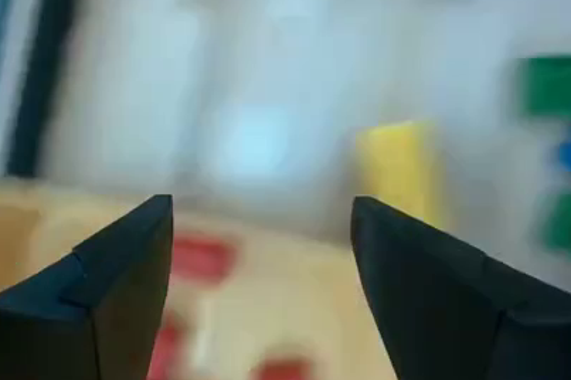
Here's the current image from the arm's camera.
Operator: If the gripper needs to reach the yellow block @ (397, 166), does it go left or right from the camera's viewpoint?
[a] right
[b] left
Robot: a
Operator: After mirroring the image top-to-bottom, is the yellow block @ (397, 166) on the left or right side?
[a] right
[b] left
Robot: a
